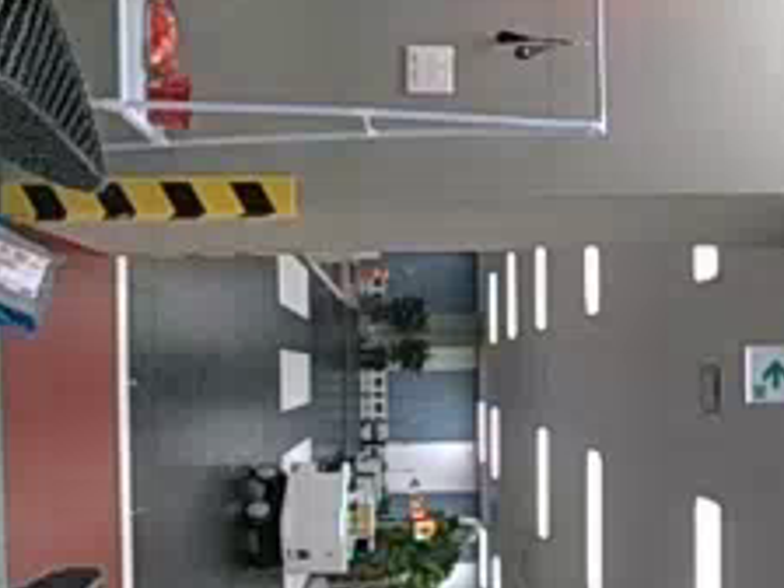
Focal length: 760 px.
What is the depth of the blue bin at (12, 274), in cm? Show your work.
Physical size ≈ 25.3 cm
Edge pixels: (12, 229), (12, 327)
Size in the image = 327 - 229 = 98 px
Depth = focal length · physical size / size in the image = 760 · 25.3 / 98 = 196.2 cm
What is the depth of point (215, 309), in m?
4.397
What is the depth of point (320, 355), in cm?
939.8
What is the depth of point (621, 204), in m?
2.086
